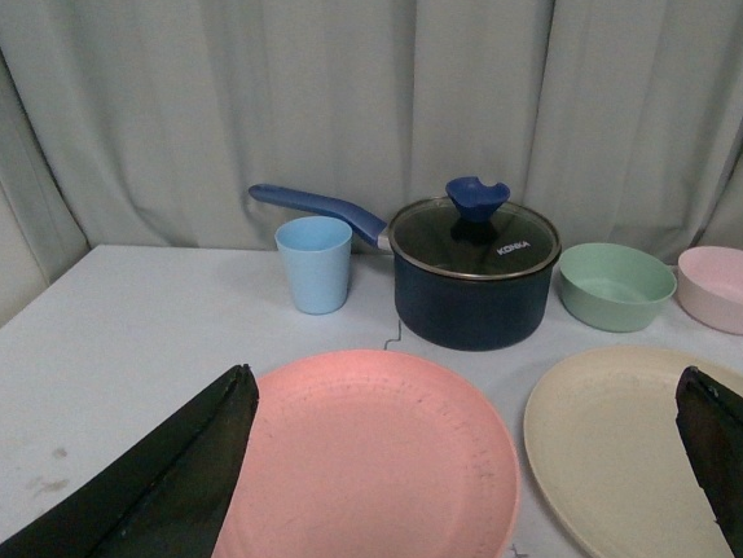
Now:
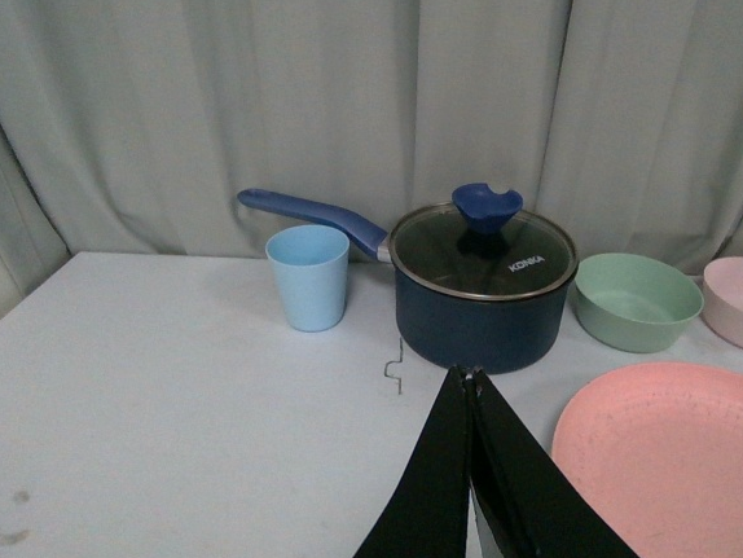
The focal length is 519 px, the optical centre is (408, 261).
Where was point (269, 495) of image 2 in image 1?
[282, 452]
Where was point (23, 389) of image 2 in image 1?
[54, 364]
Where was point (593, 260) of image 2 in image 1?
[578, 249]
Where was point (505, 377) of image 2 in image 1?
[496, 353]
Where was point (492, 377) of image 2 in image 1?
[481, 353]
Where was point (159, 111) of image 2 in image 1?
[178, 112]
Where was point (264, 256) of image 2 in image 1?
[272, 247]
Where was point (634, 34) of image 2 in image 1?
[609, 41]
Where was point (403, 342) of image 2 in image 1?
[401, 323]
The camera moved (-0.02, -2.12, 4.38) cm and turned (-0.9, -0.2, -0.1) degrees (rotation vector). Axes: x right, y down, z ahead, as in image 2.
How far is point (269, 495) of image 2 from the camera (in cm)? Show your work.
Same point in image 1: (282, 452)
Lens distortion: small
Corrected for the turn = (282, 452) rotated by (0.9, 0.2, 0.1) degrees = (284, 442)
Disparity in y = 442 - 495 = -53 px
Pixels from centre = 442 - 261 = 181 px
Depth = (focal length * move down - pixels from centre * move ahead) / disparity = (519 * (-2.12) - 181 * 4.38) / (-53) = (-1100.28 - 792.78) / (-53) = -1893.06 / (-53) = 35.7 cm
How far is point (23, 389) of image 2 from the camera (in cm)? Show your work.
Same point in image 1: (54, 364)
Lens distortion: small
Corrected for the turn = (54, 364) rotated by (0.9, 0.2, 0.1) degrees = (58, 355)
Disparity in x = 58 - 23 = 35 px
Pixels from centre = 58 - 408 = -350 px
Depth = (focal length * move right - pixels from centre * move ahead) / disparity = (519 * (-0.02) - (-350) * 4.38) / 35 = (-10.38 - (-1533)) / 35 = 1522.62 / 35 = 43.5 cm
